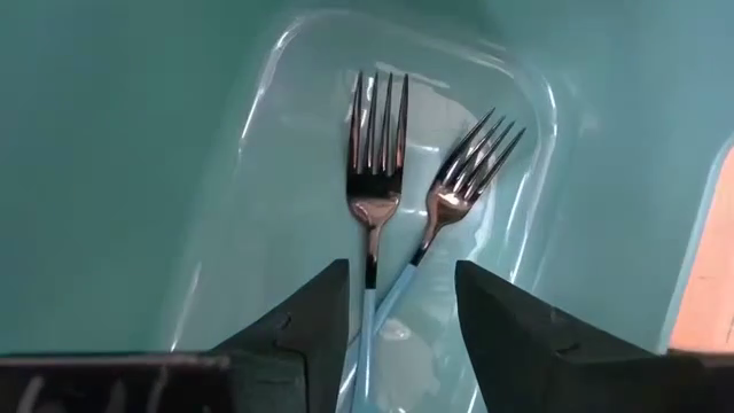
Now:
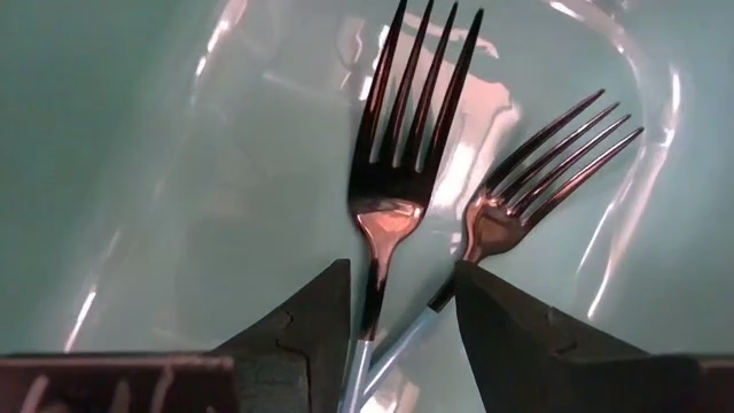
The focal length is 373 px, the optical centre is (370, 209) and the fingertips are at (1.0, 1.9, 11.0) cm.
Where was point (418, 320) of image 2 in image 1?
[403, 274]
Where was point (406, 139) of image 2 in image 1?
[378, 156]
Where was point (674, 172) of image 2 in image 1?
[563, 154]
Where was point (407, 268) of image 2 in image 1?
[391, 240]
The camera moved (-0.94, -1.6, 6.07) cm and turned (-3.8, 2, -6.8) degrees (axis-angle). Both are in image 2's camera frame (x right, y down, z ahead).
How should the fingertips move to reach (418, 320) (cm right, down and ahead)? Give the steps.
Match in image 1: (403, 274)
Lens distortion: small
Corrected for the turn = (403, 274) rotated by (3.8, -2, 6.8) degrees = (383, 251)
Shift in y = 251 − 320 = -69 px
Pixels from centre = 251 − 209 = 42 px
Depth = (focal length × move down − pixels from centre × move ahead) / shift = (373 × (-1.6) − 42 × 6.07) / (-69) = (-596.8 − 254.94) / (-69) = -851.74 / (-69) = 12.3 cm
Right of the camera = (x − centre x) × depth / focal length = (418 − 370) × 12.3 / 373 = 1.6 cm
Down from the camera = (y − centre y) × depth / focal length = (320 − 209) × 12.3 / 373 = 3.7 cm
From the fingertips = (right, down, depth) − fingertips = (1.6, 3.7, 12.3) − (1.0, 1.9, 11.0) = (0.6, 1.8, 1.3) cm
Is that point where the fingertips would close? no
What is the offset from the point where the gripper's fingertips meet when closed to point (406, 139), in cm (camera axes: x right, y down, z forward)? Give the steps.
Match in image 1: (378, 156)
Lens distortion: small
Corrected for the turn = (378, 156) rotated by (3.8, -2, 6.8) degrees = (373, 131)
Shift in x = 373 − 406 = -33 px
Pixels from centre = 373 − 370 = 3 px
Depth = (focal length × move right − pixels from centre × move ahead) / shift = (373 × (-0.94) − 3 × 6.07) / (-33) = (-350.62 − 18.21) / (-33) = -368.83 / (-33) = 11.2 cm
Right of the camera = (x − centre x) × depth / focal length = (406 − 370) × 11.2 / 373 = 1.1 cm
Down from the camera = (y − centre y) × depth / focal length = (139 − 209) × 11.2 / 373 = -2.1 cm
From the fingertips = (right, down, depth) − fingertips = (1.1, -2.1, 11.2) − (1.0, 1.9, 11.0) = (0.1, -4.0, 0.2) cm
Is that point where the fingertips would close? no
